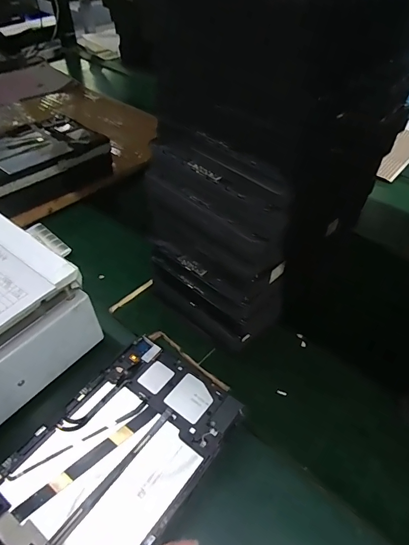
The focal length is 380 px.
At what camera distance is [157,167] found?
0.381 metres

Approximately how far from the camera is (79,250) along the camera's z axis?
2.123 ft

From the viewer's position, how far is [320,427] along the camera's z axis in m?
0.412

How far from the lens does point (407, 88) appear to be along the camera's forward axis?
0.403 m

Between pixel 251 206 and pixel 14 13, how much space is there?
180.0 centimetres

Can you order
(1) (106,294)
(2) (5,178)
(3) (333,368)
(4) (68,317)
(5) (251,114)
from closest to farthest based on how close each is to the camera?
(5) (251,114) < (4) (68,317) < (3) (333,368) < (1) (106,294) < (2) (5,178)

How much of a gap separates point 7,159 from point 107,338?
0.403 m

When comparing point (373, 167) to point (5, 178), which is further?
point (5, 178)

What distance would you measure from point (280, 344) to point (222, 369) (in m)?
0.085

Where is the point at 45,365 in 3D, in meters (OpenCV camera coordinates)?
(-0.179, 0.107, 0.432)

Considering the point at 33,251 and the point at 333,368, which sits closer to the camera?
the point at 33,251

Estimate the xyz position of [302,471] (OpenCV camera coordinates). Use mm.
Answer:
(102, 207, 383)

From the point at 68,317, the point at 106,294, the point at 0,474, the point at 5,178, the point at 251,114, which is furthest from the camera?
the point at 5,178

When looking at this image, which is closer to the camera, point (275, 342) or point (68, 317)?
point (68, 317)

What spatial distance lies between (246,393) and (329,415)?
9.6 cm

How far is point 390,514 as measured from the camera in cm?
35.4

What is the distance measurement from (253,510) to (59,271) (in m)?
0.311

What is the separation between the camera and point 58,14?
1.341 metres

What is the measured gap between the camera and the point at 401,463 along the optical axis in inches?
14.95

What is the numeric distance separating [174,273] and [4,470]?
0.254 meters

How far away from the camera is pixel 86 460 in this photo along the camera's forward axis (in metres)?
0.352

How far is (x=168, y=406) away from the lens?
0.386 metres

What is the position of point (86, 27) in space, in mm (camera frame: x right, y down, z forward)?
(-471, -978, 1578)
